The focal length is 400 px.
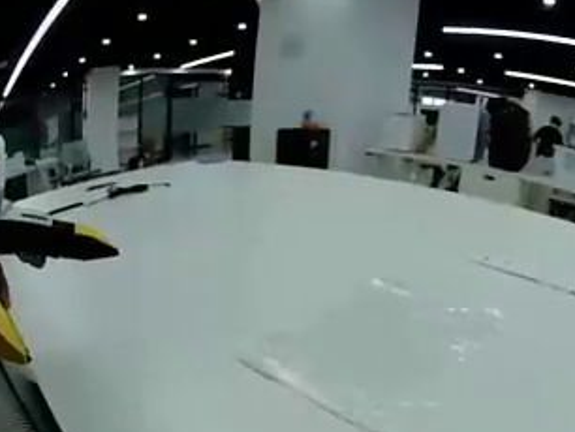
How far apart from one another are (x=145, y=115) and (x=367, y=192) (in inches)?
203.62

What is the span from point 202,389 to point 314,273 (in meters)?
0.274

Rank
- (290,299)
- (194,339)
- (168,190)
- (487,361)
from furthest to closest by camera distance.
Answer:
(168,190) → (290,299) → (194,339) → (487,361)

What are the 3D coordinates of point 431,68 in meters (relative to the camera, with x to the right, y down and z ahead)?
(1.856, -2.160, 5.095)

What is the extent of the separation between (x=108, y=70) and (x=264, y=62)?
370.5 centimetres

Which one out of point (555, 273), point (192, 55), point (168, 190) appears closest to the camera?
point (555, 273)

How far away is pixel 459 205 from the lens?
1076mm

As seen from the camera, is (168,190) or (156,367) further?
(168,190)

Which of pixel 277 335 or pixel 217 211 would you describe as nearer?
pixel 277 335

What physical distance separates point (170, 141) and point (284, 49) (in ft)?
10.437

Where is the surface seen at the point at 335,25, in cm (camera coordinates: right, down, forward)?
(26.0, -139.3, 264.4)

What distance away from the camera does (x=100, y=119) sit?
5379 mm

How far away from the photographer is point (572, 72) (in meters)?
4.266

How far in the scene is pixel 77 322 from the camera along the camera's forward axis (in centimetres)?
41.0

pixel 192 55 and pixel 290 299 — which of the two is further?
pixel 192 55

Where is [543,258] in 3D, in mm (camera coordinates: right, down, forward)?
(475, 62, 632)

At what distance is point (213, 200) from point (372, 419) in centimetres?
84.2

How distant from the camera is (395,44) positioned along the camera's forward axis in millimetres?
2932

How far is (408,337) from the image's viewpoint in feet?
1.219

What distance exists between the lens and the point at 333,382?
303mm

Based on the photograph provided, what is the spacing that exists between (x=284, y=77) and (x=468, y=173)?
4.858 ft

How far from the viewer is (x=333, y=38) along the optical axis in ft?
8.750

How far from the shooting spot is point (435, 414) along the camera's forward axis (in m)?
0.256
